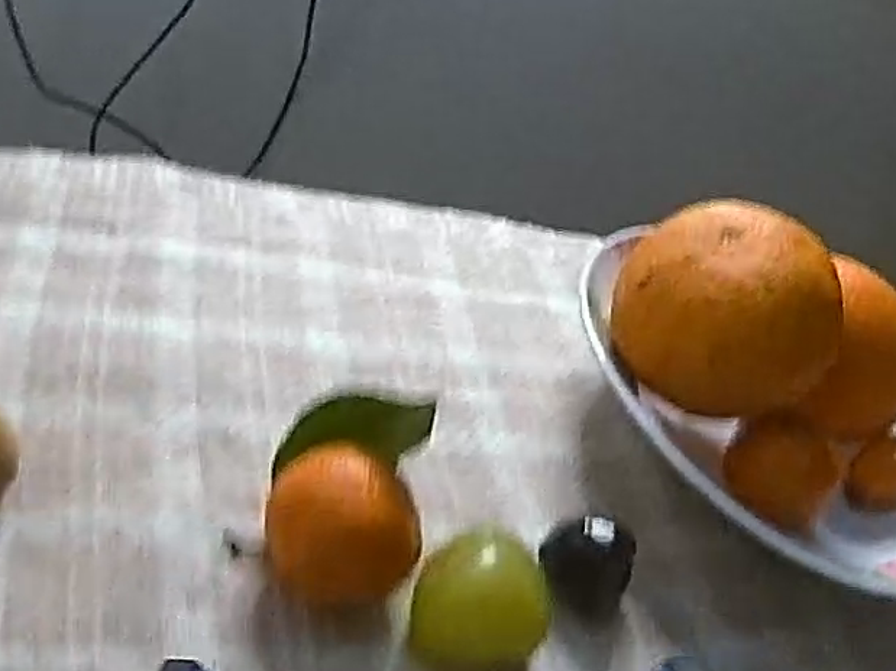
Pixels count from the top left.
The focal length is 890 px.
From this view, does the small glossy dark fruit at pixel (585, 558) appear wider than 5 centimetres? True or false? false
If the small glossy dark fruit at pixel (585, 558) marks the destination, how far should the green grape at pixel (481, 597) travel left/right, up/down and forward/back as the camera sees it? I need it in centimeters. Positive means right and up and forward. 2.8, 0.5, 3.0
